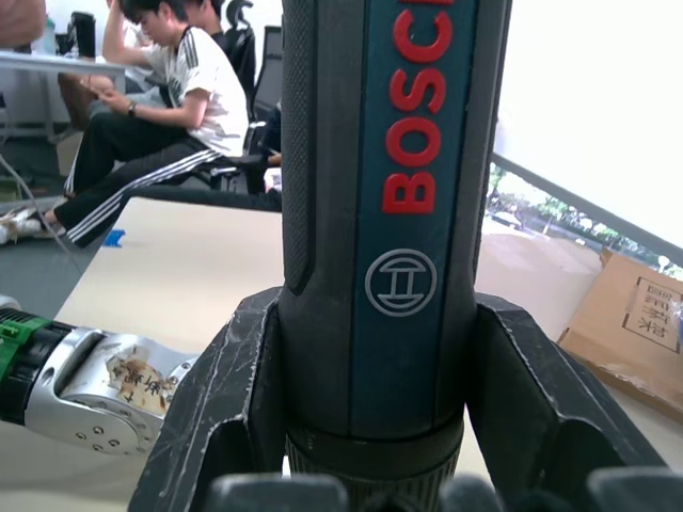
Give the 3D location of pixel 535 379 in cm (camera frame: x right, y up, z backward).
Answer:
(2.8, -1.9, -6.1)

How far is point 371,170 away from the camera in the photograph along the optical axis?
0.062m

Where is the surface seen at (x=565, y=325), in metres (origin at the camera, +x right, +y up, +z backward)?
(0.287, -0.097, -0.537)

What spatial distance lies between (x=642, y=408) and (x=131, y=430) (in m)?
0.457

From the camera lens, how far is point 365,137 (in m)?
0.060

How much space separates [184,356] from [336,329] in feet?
0.722

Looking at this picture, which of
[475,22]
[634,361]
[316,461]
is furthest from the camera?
[634,361]

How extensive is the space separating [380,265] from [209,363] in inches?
1.21

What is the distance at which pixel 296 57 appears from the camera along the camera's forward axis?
0.203 ft

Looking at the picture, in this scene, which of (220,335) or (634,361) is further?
(634,361)

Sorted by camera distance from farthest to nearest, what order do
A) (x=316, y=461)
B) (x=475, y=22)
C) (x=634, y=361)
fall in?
(x=634, y=361), (x=316, y=461), (x=475, y=22)

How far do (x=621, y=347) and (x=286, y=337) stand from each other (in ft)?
1.650

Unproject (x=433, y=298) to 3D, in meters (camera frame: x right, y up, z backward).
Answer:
(0.015, -0.008, -0.069)

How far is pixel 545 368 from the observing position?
63mm

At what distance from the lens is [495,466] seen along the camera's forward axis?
0.238 ft

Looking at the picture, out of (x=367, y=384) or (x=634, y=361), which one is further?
(x=634, y=361)

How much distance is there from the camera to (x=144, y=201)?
0.606 m

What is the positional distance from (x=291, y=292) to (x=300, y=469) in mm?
39

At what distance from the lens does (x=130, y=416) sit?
0.727ft

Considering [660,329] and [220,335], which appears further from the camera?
[660,329]

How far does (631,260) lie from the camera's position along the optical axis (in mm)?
721

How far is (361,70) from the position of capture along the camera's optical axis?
58mm
